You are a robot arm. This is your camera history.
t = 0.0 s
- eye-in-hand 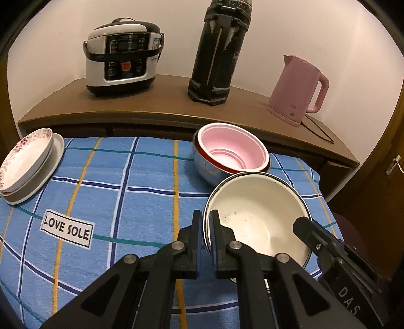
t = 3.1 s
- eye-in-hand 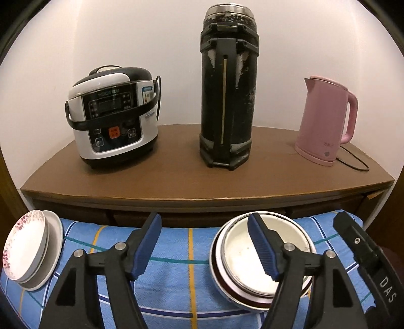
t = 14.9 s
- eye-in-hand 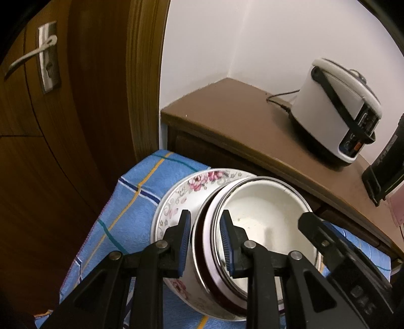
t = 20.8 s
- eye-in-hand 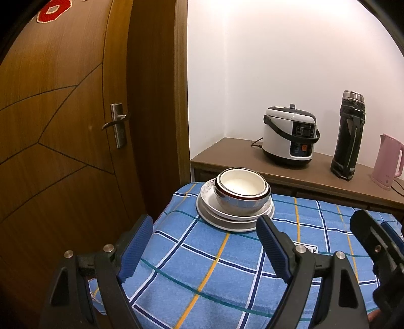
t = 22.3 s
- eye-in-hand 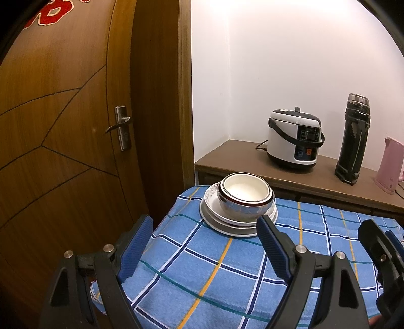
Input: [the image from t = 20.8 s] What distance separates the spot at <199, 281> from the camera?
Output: 208 mm from the camera.
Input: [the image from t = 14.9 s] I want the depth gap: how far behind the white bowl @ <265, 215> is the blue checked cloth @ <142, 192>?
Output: About 62 mm further away.
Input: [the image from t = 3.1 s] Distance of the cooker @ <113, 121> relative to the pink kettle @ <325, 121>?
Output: 476 mm
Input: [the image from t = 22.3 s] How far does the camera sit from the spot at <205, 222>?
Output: Its depth is about 352 mm.
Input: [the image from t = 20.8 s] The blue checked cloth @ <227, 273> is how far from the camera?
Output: I'd say 222 mm.
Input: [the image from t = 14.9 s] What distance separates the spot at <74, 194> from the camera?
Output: Looks like 343 mm.
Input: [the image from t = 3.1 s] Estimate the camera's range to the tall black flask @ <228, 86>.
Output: The camera is 205 mm from the tall black flask @ <228, 86>.
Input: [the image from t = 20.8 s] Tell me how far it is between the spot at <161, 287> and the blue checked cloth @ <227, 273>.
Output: I'd say 112 mm.
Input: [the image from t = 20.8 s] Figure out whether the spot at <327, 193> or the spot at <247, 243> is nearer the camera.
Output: It looks like the spot at <247, 243> is nearer.
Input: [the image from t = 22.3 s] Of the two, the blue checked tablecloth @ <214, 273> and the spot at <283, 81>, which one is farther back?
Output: Farther: the spot at <283, 81>
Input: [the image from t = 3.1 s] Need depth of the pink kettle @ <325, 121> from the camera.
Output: 287 mm or so.
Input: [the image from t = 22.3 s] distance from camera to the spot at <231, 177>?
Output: Roughly 361 mm.
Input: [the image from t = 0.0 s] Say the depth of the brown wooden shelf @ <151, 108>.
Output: Roughly 291 mm.
